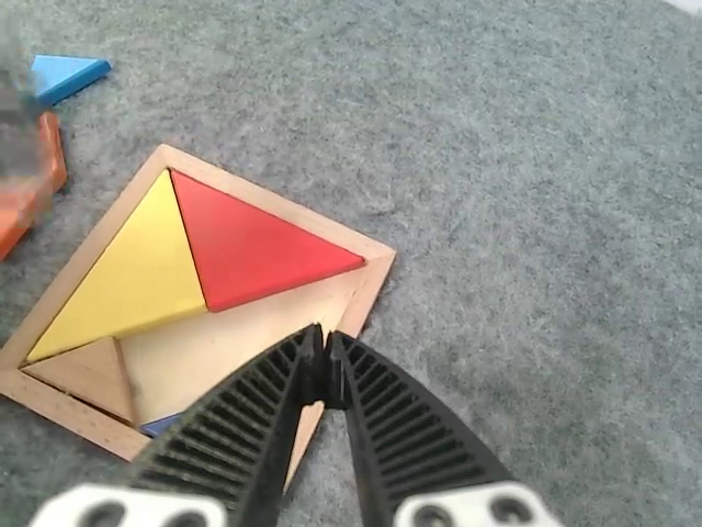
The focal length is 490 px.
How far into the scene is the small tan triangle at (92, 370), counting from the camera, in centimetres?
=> 19.0
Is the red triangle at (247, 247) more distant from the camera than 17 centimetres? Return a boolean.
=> True
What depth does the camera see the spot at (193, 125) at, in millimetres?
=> 244
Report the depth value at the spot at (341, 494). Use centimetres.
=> 19.0
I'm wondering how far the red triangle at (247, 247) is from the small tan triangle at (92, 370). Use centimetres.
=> 7.5
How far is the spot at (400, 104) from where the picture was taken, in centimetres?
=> 26.1
